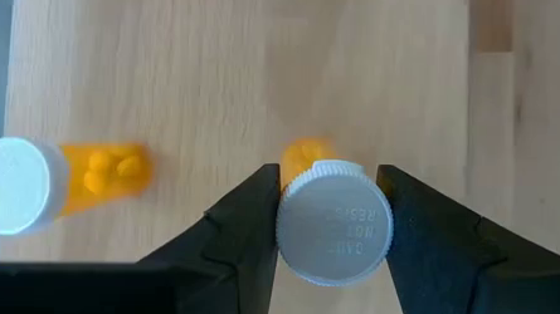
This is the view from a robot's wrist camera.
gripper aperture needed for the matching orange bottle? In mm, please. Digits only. 24
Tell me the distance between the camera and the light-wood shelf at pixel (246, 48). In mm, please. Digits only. 162
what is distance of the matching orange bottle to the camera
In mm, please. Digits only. 85
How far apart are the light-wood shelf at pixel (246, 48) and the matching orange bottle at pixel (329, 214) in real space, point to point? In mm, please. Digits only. 95
